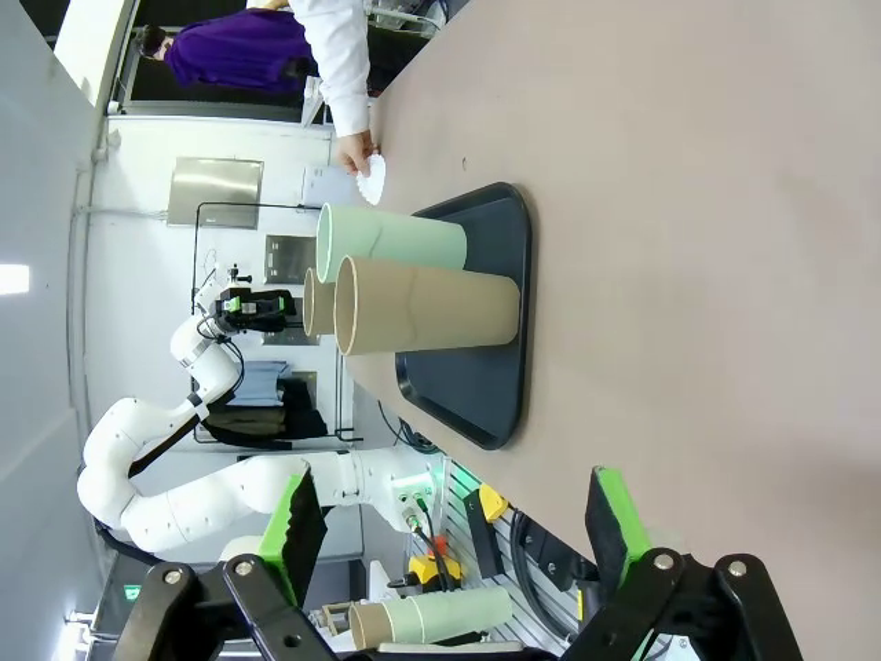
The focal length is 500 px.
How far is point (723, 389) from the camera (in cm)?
25.8
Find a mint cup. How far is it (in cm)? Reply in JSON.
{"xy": [350, 230], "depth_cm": 48.7}
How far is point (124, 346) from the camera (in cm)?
364.3
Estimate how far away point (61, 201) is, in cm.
288.6
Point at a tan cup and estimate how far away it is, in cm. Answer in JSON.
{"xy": [393, 306], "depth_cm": 39.1}
